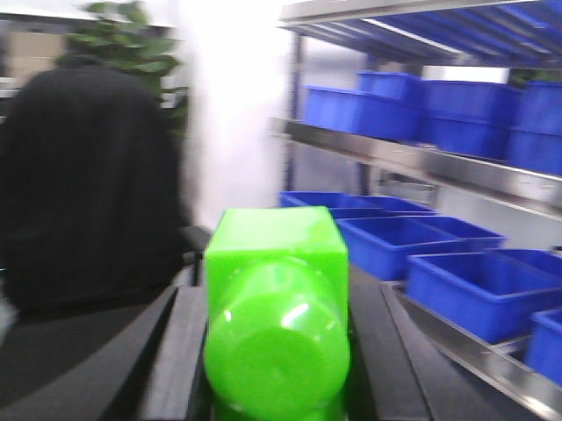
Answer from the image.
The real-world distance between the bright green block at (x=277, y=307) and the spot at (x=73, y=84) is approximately 125.7 centimeters.
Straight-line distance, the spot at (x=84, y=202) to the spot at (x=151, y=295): 35.7 centimeters.
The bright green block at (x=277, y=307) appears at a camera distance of 7.8 centimeters.
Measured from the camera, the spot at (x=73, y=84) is 117.4 centimeters away.
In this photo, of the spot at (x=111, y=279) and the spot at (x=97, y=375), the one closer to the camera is the spot at (x=97, y=375).
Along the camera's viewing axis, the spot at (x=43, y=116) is 113.7 centimeters out.
